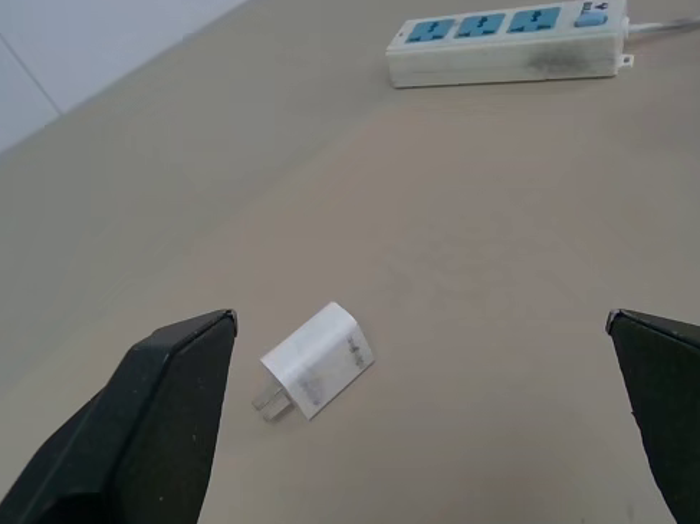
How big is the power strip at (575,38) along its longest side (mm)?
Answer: 162 millimeters
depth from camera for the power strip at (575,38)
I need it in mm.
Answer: 362 millimeters
